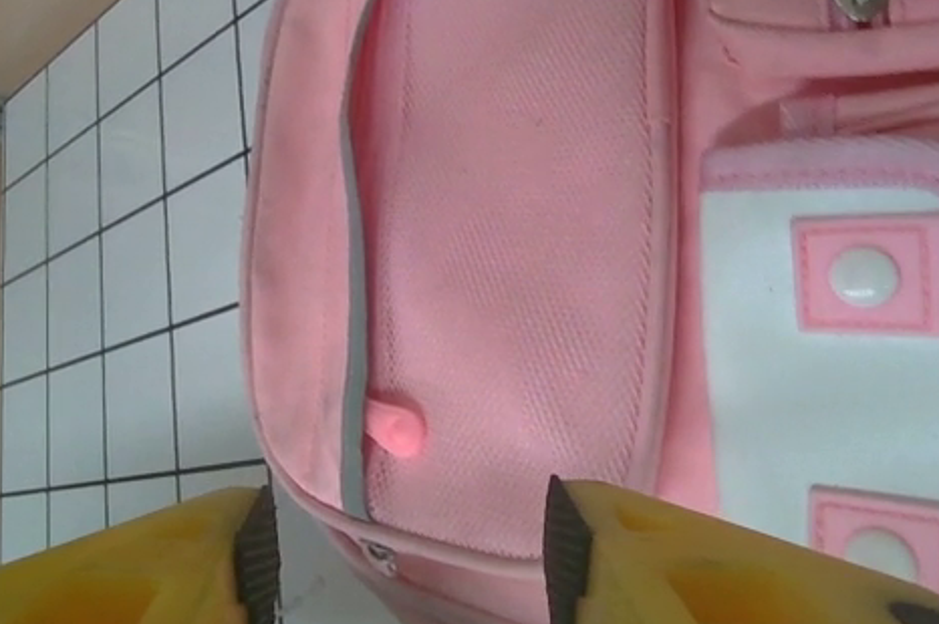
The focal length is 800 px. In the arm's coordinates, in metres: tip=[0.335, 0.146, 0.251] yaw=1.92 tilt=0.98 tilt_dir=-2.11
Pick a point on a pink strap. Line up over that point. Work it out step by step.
Pink strap: pixel (937, 274)
Spot straight below the gripper: (773, 472)
Offset right in the picture ≈ 0.039 m
Offset up in the picture ≈ 0.039 m
Picture right, in the arm's axes = (cos(yaw), sin(yaw)) = (cos(1.92), sin(1.92)) = (-0.342, 0.940)
Picture up, in the arm's axes = (-sin(yaw), cos(yaw)) = (-0.940, -0.342)
Move = offset right × picture right + offset up × picture up = 0.039 × (-0.342, 0.940) + 0.039 × (-0.940, -0.342) = (-0.050, 0.023) m
Target = tip + move = (0.335, 0.146) + (-0.050, 0.023) = (0.285, 0.169) m
Length of the move = √((-0.050)² + 0.023²) = 0.055 m
Lined up before moving (within 0.02 m)? 0.055 ≥ 0.02, so no
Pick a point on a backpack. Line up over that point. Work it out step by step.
Backpack: pixel (645, 168)
Spot straight below the gripper: (773, 472)
Offset right in the picture ≈ -0.017 m
Offset up in the picture ≈ 0.073 m
Picture right, in the arm's axes = (cos(yaw), sin(yaw)) = (cos(1.92), sin(1.92)) = (-0.342, 0.940)
Picture up, in the arm's axes = (-sin(yaw), cos(yaw)) = (-0.940, -0.342)
Move = offset right × picture right + offset up × picture up = -0.017 × (-0.342, 0.940) + 0.073 × (-0.940, -0.342) = (-0.063, -0.041) m
Target = tip + move = (0.335, 0.146) + (-0.063, -0.041) = (0.272, 0.105) m
Length of the move = √((-0.063)² + (-0.041)²) = 0.075 m
Lined up before moving (within 0.02 m)? 0.075 ≥ 0.02, so no
